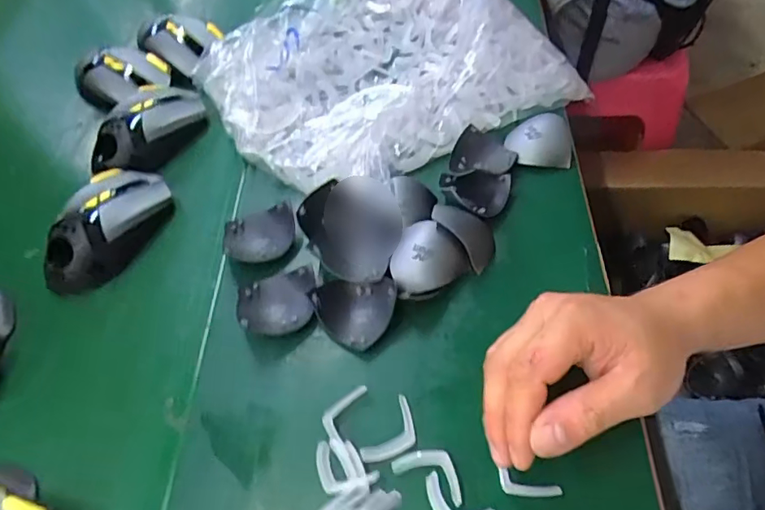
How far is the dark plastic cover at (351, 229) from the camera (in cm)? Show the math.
Opposite edges: (351, 176), (351, 282)
Actual span ≈ 8.3 cm
Span in pixels = 282 − 176 = 106 px
Focal length ≈ 530 px
Depth = focal length × actual span / span in pixels = 530 × 8.3 / 106 = 41.5 cm
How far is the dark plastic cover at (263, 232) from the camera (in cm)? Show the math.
Opposite edges: (223, 248), (295, 222)
Actual span ≈ 6.3 cm
Span in pixels = √((295 − 223)² + (248 − 222)²) = 77 px
Depth = focal length × actual span / span in pixels = 530 × 6.3 / 77 = 43.4 cm
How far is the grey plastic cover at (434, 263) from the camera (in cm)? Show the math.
Opposite edges: (392, 277), (461, 244)
Actual span ≈ 5.8 cm
Span in pixels = √((461 − 392)² + (277 − 244)²) = 76 px
Depth = focal length × actual span / span in pixels = 530 × 5.8 / 76 = 40.4 cm
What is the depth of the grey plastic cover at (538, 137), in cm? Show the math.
Opposite edges: (504, 141), (572, 140)
Actual span ≈ 6.3 cm
Span in pixels = √((572 − 504)² + (141 − 140)²) = 68 px
Depth = focal length × actual span / span in pixels = 530 × 6.3 / 68 = 49.1 cm
